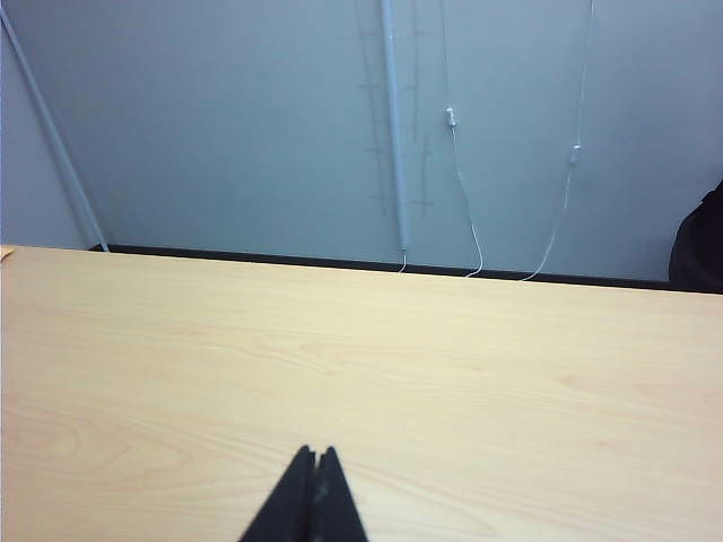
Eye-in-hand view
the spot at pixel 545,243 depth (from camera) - 1.99 m
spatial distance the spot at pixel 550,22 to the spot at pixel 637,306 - 1.27 m
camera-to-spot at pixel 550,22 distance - 1.59 m
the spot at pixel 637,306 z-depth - 0.65 m
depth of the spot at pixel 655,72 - 1.58 m
